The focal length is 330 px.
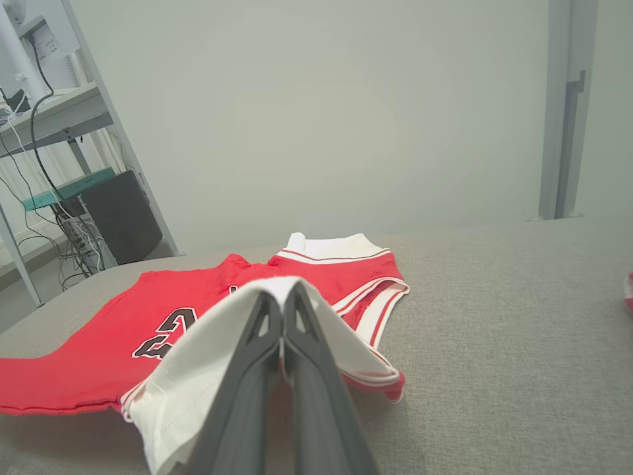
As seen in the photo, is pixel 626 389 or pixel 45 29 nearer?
pixel 626 389

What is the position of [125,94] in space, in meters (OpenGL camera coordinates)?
(-0.443, 0.335, -0.699)

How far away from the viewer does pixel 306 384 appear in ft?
0.22

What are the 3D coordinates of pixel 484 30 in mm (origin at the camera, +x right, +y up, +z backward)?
(283, 350, -568)

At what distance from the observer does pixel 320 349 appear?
7.5 centimetres

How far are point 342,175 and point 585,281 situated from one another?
492 mm

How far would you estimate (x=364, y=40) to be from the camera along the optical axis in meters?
0.60

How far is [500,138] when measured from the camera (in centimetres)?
64.0

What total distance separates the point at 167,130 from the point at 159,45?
0.581ft

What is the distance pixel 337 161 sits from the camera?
2.353 feet

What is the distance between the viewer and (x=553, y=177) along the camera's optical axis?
0.65 metres

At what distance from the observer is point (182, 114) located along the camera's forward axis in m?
0.70

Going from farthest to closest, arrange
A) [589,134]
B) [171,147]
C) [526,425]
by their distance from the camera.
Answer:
[171,147] > [589,134] > [526,425]

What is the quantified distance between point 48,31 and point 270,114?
0.70m

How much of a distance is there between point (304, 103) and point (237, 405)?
681 mm

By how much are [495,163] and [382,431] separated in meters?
0.60

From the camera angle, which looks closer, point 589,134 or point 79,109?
point 589,134

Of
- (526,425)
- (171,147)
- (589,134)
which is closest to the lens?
(526,425)

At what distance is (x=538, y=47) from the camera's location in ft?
1.86

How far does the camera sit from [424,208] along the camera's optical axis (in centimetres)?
72.8

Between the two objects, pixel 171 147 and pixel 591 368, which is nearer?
pixel 591 368

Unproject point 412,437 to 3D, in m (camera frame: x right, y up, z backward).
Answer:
(0.061, -0.127, -0.213)

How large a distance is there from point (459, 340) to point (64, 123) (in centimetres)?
108.9
